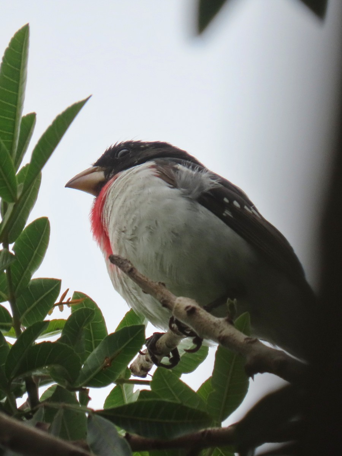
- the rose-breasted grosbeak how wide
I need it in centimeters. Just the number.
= 6.3
